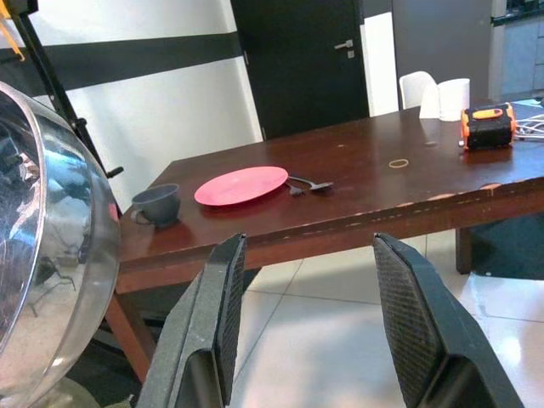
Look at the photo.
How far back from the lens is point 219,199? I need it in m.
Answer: I'd say 0.730 m.
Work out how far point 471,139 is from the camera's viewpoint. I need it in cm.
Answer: It's roughly 65.0 cm from the lens.
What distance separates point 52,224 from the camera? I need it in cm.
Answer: It's about 13.0 cm away.
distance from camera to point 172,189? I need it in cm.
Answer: Depth: 69.0 cm.
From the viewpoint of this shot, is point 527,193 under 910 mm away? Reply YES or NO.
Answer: YES
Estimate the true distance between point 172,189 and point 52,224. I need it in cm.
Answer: 57.3 cm
